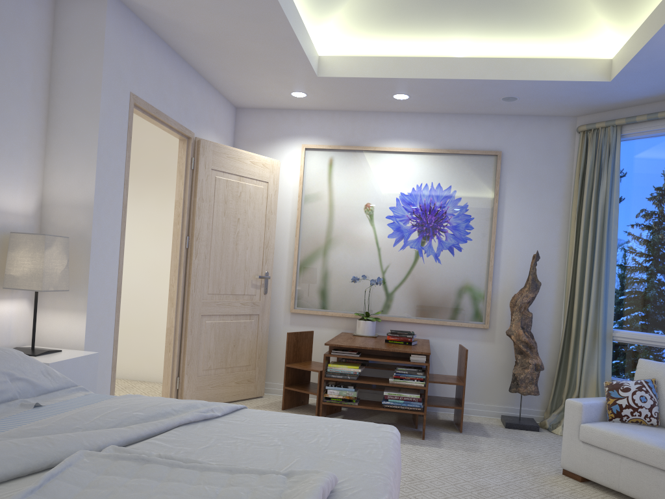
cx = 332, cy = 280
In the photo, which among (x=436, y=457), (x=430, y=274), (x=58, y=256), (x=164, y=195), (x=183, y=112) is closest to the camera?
(x=58, y=256)

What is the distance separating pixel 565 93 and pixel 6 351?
3.86 meters

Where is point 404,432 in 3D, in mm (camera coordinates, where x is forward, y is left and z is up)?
(4105, -512, -1084)

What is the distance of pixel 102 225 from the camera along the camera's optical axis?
123 inches

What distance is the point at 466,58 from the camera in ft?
13.1

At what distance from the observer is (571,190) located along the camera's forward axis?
4.66 meters

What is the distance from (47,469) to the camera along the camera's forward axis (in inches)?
61.0

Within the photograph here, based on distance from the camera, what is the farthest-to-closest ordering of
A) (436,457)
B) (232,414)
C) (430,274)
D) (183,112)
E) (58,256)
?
(430,274) → (183,112) → (436,457) → (58,256) → (232,414)

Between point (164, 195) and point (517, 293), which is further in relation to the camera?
point (164, 195)

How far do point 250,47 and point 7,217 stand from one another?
71.3 inches

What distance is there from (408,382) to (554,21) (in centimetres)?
260

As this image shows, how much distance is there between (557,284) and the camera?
184 inches

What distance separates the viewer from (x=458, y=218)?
4794 millimetres

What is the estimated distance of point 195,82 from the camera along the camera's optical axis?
4.21m

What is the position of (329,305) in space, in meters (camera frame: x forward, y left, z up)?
(4.96, 0.03, -0.22)

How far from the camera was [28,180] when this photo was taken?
2963mm

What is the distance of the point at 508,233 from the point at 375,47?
182 centimetres

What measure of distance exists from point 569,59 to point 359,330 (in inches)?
98.3

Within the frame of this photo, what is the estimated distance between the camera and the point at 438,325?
483 cm

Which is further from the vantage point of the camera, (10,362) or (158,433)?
(10,362)

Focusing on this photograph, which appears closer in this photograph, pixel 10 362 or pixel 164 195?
pixel 10 362

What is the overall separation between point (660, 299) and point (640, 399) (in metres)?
1.19

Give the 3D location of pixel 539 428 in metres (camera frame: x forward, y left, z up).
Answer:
(4.50, -1.62, -1.16)
